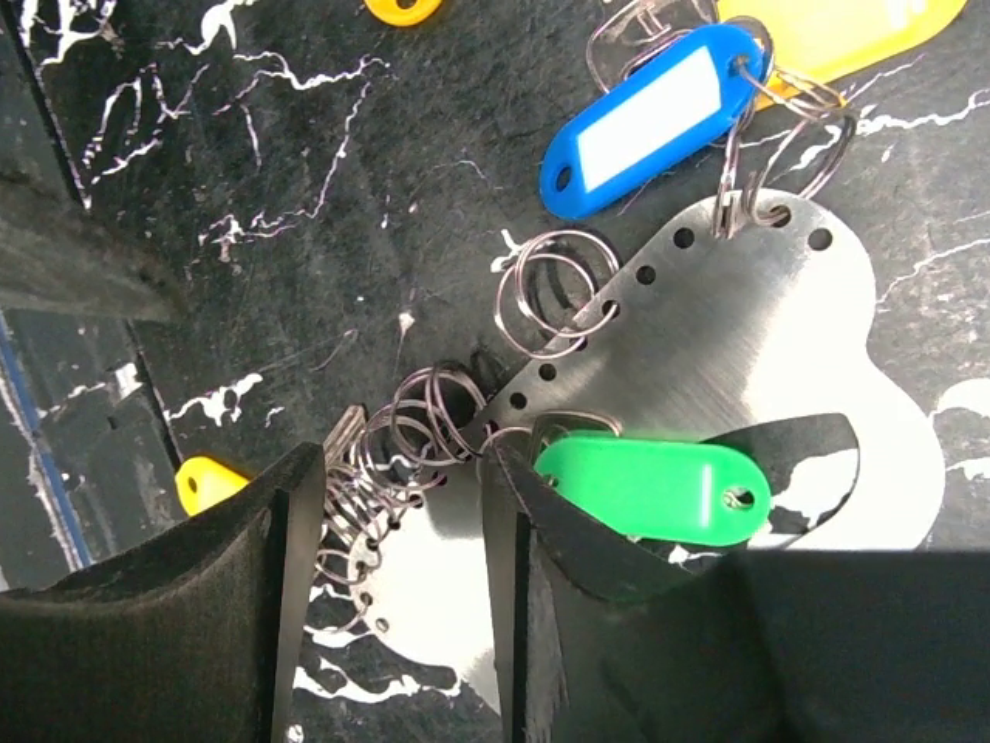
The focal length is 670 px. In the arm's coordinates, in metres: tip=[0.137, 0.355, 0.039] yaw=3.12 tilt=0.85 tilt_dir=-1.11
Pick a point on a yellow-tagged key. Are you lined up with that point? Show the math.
Yellow-tagged key: at (208, 483)
Spot straight below the gripper: (442, 437)
Offset right in the image ≈ -0.084 m
Offset up in the image ≈ -0.024 m
Image right, in the arm's axes = (cos(yaw), sin(yaw)) = (cos(3.12), sin(3.12)) = (-1.000, 0.022)
Image up, in the arm's axes = (-sin(yaw), cos(yaw)) = (-0.022, -1.000)
Move = offset right * image right + offset up * image up = -0.084 * (-1.000, 0.022) + (-0.024) * (-0.022, -1.000) = (0.085, 0.022) m
New position = tip + move = (0.137, 0.355) + (0.085, 0.022) = (0.222, 0.377) m
Length of the move = sqrt(0.085^2 + 0.022^2) = 0.088 m
Lined up (within 0.02 m)? 0.088 >= 0.02, so no
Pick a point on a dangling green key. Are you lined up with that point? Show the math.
Dangling green key: at (667, 491)
Spot straight below the gripper: (442, 437)
Offset right in the image ≈ 0.055 m
Offset up in the image ≈ -0.006 m
Image right, in the arm's axes = (cos(yaw), sin(yaw)) = (cos(3.12), sin(3.12)) = (-1.000, 0.022)
Image up, in the arm's axes = (-sin(yaw), cos(yaw)) = (-0.022, -1.000)
Move = offset right * image right + offset up * image up = 0.055 * (-1.000, 0.022) + (-0.006) * (-0.022, -1.000) = (-0.055, 0.007) m
New position = tip + move = (0.137, 0.355) + (-0.055, 0.007) = (0.082, 0.362) m
Length of the move = sqrt((-0.055)^2 + 0.007^2) = 0.055 m
Lined up (within 0.02 m)? 0.055 >= 0.02, so no
